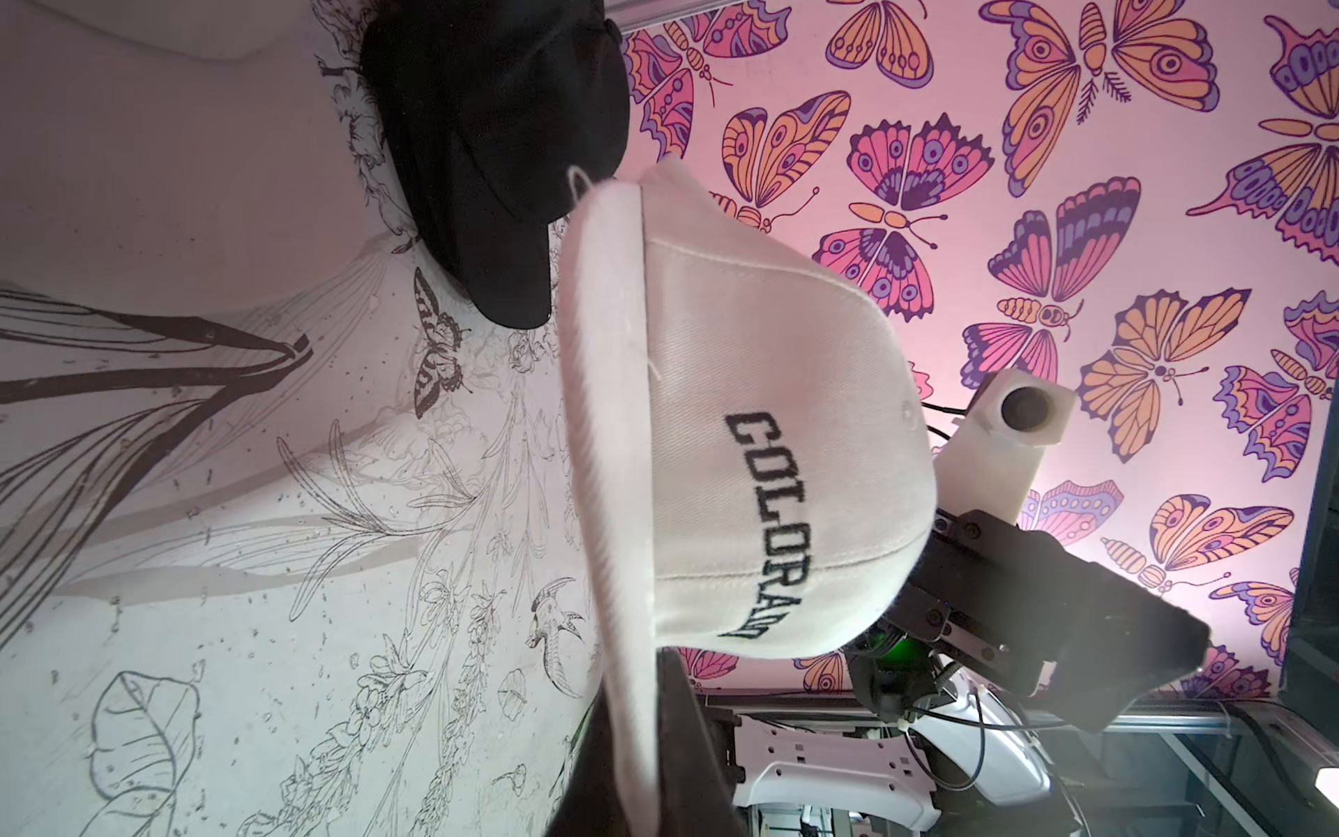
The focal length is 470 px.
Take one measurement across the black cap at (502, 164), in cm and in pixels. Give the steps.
Physical size ~ 14.6 cm
Edge pixels: (394, 164), (618, 164)
Size in pixels = 618 - 394 = 224 px
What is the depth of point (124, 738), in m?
0.14
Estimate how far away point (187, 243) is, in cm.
17.2
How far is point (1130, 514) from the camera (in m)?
0.65
